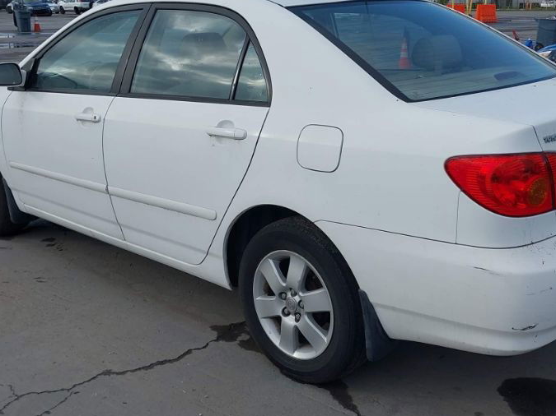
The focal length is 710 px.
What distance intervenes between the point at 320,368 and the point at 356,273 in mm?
512

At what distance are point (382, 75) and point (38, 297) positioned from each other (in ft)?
7.98

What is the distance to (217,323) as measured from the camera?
12.4ft

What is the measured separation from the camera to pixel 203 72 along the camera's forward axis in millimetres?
3418

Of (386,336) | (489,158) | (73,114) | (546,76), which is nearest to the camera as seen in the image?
(489,158)

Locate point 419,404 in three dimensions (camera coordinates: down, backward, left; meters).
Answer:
(0.82, -2.97, -0.59)

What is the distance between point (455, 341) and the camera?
8.49 feet

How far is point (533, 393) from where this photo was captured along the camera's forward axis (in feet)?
9.87

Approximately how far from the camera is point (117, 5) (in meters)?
4.00

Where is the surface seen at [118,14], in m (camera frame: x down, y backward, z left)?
(-1.09, -4.02, 0.89)

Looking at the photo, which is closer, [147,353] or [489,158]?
[489,158]

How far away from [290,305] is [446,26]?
5.43 feet

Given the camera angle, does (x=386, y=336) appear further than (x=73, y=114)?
No

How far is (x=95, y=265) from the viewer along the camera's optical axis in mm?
4607

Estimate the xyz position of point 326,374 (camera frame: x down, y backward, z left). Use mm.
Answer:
(697, -3007, -206)

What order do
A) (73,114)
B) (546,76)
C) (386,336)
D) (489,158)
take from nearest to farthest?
(489,158) < (386,336) < (546,76) < (73,114)

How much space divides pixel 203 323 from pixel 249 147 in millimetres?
1163

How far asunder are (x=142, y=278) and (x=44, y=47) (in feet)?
5.08

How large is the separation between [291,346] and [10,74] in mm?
2496

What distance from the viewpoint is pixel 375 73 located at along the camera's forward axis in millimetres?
2859

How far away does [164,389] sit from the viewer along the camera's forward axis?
316cm

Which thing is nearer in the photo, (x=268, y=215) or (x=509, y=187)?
(x=509, y=187)

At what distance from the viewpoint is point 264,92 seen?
3.08 meters
